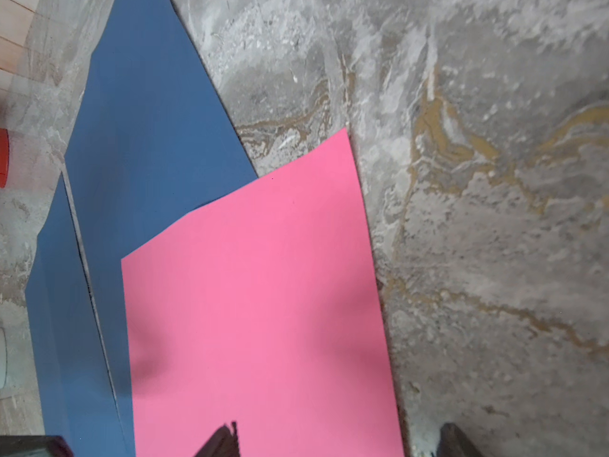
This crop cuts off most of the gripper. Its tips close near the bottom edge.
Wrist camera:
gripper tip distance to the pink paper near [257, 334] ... 71mm
